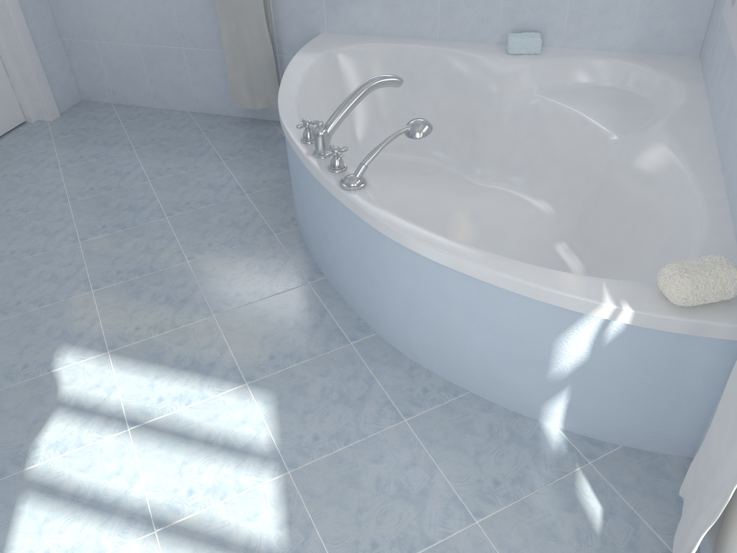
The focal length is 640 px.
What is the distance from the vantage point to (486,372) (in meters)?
1.69

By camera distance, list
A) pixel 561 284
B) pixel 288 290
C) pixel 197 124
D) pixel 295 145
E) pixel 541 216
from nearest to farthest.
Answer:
pixel 561 284
pixel 295 145
pixel 288 290
pixel 541 216
pixel 197 124

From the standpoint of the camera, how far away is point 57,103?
3344 mm

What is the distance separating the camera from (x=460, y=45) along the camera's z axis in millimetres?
2637

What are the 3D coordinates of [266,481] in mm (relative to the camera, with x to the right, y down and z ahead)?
(-251, 505, 1574)

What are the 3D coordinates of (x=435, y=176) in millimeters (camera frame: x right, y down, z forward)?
(279, -413, 2646)

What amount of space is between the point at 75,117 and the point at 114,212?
3.51 ft

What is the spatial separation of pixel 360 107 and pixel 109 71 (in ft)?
4.84

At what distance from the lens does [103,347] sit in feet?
6.46

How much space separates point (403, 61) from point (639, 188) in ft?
3.95

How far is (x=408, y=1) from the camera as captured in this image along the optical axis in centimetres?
263

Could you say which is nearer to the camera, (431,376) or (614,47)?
(431,376)

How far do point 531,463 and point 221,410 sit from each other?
0.83m

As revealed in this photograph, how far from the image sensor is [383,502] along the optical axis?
1.51 m

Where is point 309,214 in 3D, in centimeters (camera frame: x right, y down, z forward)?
(-20, -21, 214)

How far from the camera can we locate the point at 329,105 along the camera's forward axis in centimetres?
266

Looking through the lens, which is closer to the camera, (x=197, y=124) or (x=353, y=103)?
(x=353, y=103)

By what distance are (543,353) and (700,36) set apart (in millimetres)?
1595

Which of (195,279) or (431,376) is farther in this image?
(195,279)

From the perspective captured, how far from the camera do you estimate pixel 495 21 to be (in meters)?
2.57

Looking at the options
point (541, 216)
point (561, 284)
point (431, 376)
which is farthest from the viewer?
point (541, 216)

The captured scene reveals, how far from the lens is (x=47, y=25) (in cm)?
320

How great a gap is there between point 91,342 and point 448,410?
3.69 ft
